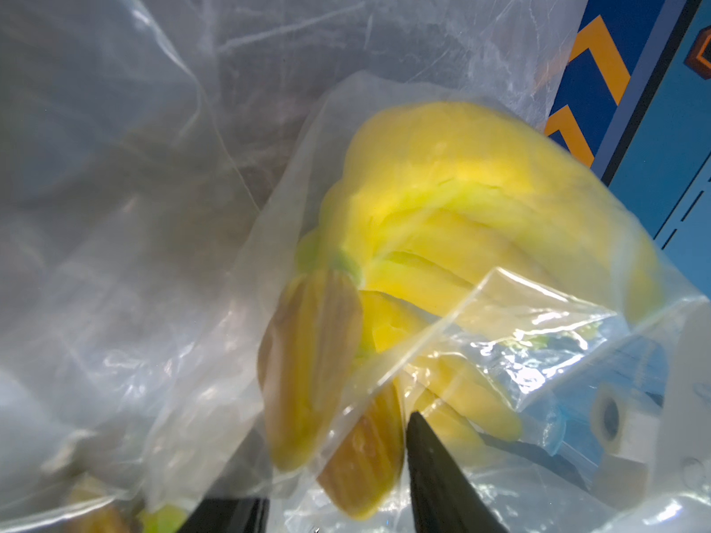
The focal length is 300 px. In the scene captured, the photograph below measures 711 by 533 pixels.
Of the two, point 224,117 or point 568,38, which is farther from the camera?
point 568,38

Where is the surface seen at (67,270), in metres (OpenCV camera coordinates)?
(-0.080, 0.001, 0.079)

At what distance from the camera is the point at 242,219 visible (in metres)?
0.11

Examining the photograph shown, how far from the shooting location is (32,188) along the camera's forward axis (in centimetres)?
6.8

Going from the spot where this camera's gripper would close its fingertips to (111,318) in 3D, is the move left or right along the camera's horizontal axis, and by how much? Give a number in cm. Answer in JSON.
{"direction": "left", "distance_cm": 7.4}

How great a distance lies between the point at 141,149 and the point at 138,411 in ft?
0.30

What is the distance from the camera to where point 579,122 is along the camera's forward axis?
384mm

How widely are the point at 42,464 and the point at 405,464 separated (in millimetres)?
118

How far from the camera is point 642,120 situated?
34.7 cm

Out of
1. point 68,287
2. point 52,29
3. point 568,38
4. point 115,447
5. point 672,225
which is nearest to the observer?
point 52,29

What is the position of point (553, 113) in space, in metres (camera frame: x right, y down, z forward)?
(0.256, -0.187, 0.399)

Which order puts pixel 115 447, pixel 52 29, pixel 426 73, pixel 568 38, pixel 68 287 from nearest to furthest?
pixel 52 29, pixel 68 287, pixel 115 447, pixel 426 73, pixel 568 38

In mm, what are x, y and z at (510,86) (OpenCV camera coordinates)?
(121, -133, 240)

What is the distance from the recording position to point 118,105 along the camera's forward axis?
73mm

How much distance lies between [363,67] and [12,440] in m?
0.17

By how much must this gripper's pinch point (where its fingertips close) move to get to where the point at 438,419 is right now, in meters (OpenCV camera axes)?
(0.049, 0.029, 0.070)

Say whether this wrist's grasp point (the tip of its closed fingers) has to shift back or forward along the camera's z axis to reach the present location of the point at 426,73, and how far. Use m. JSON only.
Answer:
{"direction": "forward", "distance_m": 0.061}

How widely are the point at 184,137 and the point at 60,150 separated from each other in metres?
0.03

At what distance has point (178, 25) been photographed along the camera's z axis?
0.249 feet

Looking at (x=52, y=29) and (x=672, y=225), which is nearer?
(x=52, y=29)

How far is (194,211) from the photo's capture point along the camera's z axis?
0.10 metres

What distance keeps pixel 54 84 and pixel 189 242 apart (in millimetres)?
50

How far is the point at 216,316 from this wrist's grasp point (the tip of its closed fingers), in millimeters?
66

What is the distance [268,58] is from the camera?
9.6 centimetres

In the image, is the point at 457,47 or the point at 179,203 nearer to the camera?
the point at 179,203

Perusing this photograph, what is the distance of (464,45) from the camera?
0.17 meters

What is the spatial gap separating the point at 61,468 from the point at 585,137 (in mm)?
530
